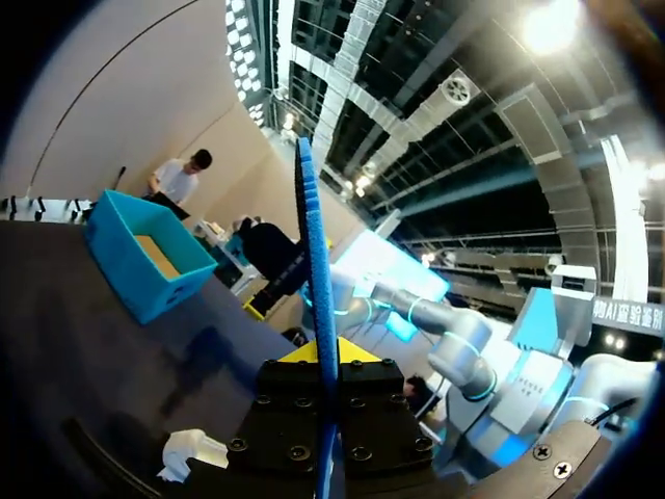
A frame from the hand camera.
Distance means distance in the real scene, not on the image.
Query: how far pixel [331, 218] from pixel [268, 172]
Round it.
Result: 98 cm
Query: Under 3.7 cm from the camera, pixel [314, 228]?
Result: Nope
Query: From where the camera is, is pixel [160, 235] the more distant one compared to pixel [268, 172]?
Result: Nope
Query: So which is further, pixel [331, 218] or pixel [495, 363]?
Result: Pixel [331, 218]
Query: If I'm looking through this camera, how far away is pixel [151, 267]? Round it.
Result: 32 cm
